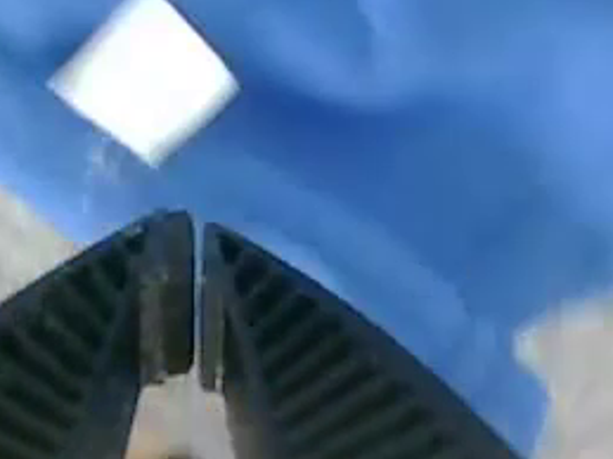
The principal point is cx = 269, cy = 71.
**Give me the signed offset of the small white square label from the camera along each of the axes x right, y down, z forward, in millimetres.**
-21, 0, 184

